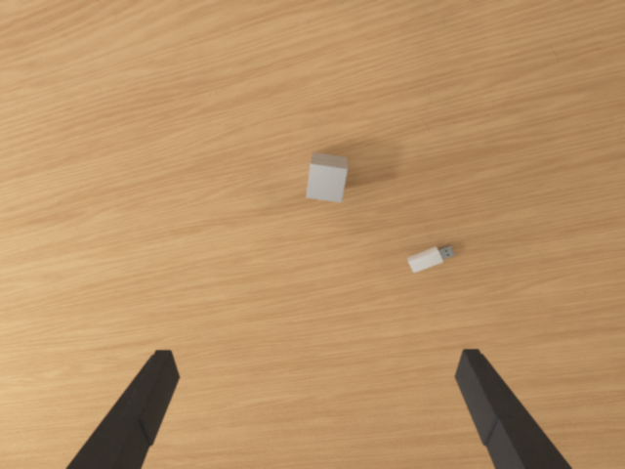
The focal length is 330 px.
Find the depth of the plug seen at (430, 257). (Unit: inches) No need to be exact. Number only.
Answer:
13
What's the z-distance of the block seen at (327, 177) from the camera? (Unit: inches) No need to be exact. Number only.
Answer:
11
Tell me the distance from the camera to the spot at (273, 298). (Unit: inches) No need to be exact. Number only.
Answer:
15
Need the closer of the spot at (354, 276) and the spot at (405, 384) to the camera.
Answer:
spot at (354, 276)
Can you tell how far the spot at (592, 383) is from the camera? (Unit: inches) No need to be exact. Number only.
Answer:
16
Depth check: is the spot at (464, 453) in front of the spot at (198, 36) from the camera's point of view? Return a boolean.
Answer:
false
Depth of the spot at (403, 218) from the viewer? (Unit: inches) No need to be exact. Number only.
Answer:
12
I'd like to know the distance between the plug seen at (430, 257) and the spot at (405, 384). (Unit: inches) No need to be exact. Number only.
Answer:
8
